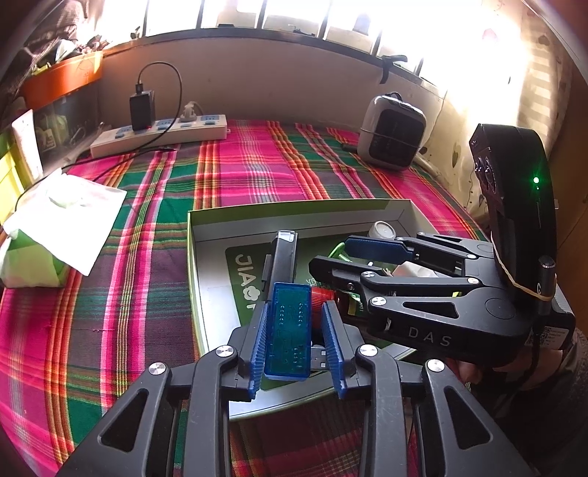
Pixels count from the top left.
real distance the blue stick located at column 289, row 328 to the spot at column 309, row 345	14 millimeters
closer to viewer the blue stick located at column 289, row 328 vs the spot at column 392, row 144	the blue stick located at column 289, row 328
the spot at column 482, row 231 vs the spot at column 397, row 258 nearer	the spot at column 397, row 258
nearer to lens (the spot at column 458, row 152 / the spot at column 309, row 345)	the spot at column 309, row 345
